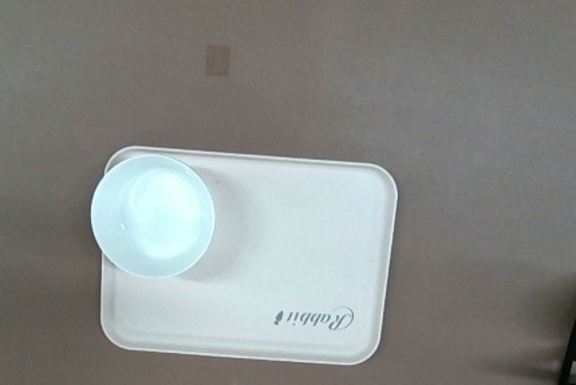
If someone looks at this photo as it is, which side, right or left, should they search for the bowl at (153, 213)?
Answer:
left
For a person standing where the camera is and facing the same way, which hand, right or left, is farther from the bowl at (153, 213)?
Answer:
right
